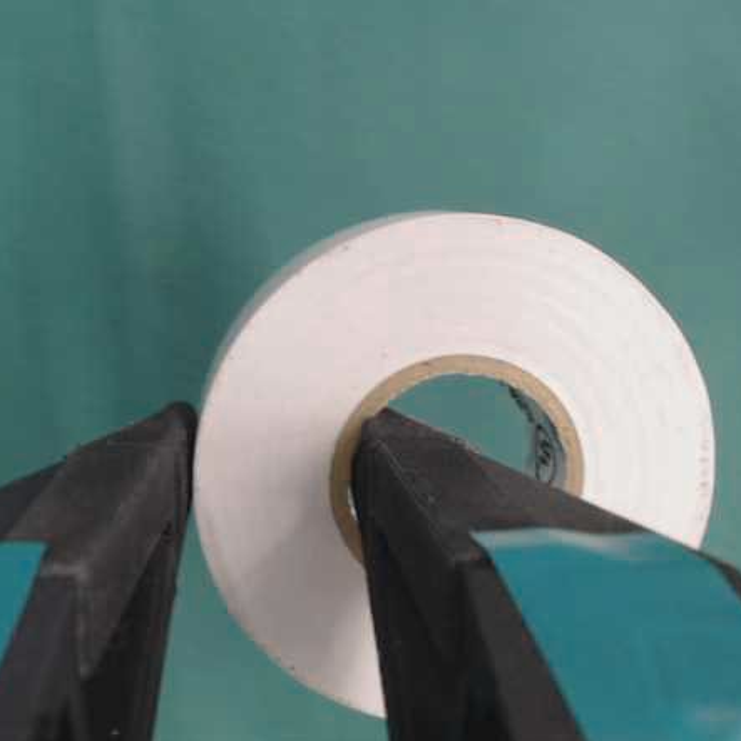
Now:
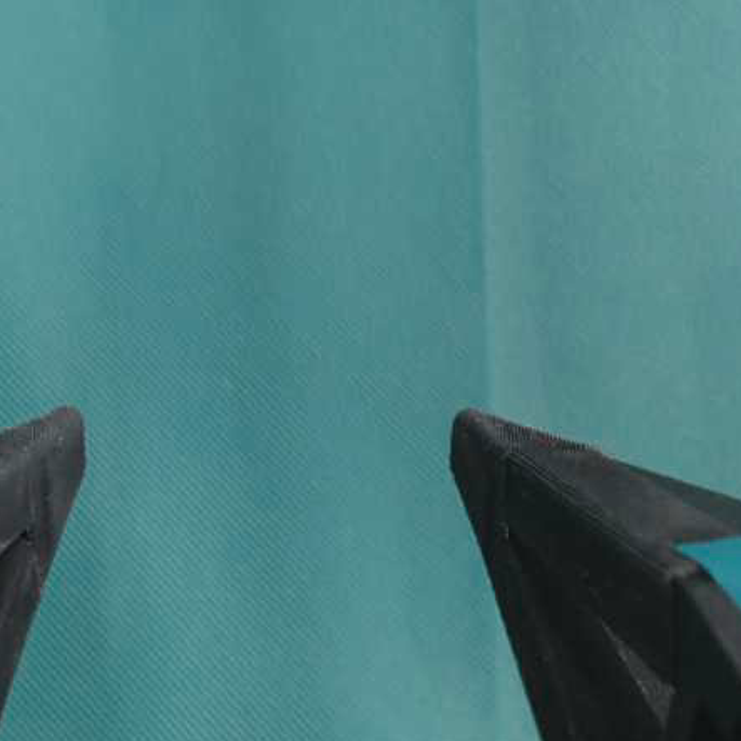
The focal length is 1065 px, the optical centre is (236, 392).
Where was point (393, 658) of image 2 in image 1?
hidden
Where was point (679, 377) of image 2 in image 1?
hidden
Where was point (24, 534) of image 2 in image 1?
on the gripper
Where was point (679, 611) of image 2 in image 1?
on the gripper
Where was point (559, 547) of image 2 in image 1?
on the gripper
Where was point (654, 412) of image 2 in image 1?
hidden
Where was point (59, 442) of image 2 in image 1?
on the gripper
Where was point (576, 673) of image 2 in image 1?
on the gripper
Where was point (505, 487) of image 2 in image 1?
on the gripper
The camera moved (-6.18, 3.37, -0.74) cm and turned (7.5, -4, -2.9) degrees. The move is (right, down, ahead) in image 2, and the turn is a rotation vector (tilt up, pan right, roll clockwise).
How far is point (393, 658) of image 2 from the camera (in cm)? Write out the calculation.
Same point in image 1: hidden, so can't triangulate
Estimated depth ~ 23.3 cm
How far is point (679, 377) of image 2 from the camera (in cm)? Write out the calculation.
Same point in image 1: hidden, so can't triangulate
Estimated depth ~ 24.0 cm
